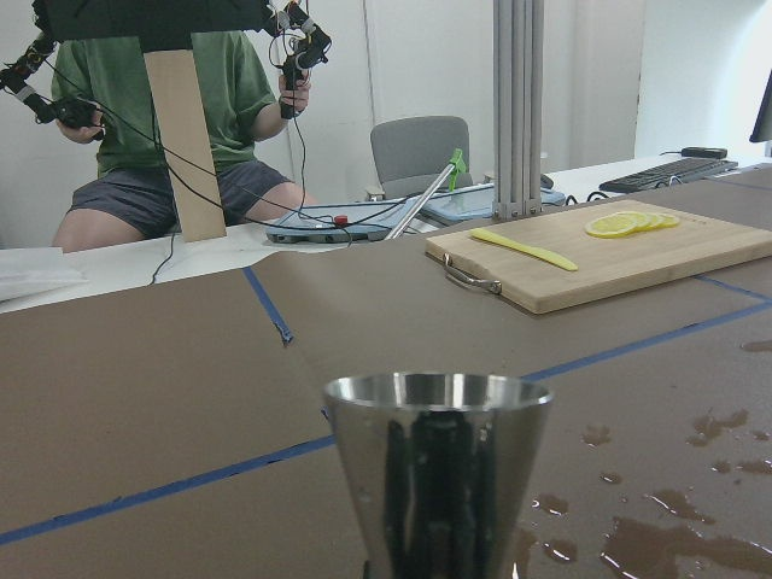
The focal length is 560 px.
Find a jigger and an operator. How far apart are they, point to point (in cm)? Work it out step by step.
Jigger: pixel (436, 477), depth: about 16.4 cm
Operator: pixel (115, 103), depth: about 142.3 cm
Difference in the image plane: about 88.5 cm
Depth difference = 142.3 - 16.4 = 125.9 cm
Total distance = sqrt(difference in the image plane^2 + depth difference^2) = sqrt(88.5^2 + 125.9^2) = 153.9 cm
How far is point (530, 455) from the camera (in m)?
0.181
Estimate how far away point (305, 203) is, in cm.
145.8
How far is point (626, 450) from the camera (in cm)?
32.6
